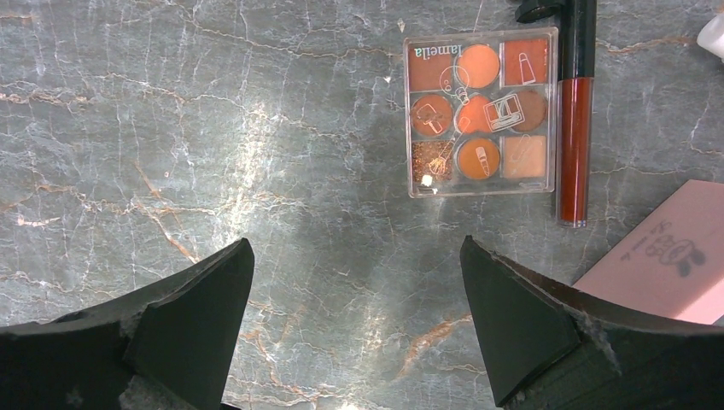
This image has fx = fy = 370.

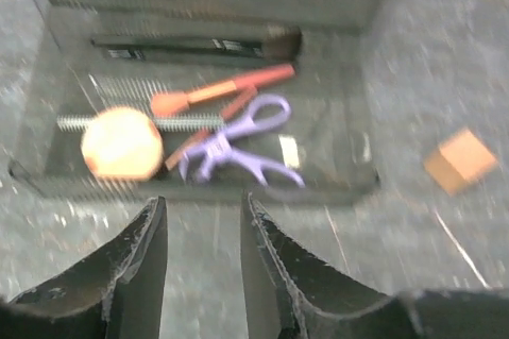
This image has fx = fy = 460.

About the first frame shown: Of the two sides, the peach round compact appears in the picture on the right.
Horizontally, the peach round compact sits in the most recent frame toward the left.
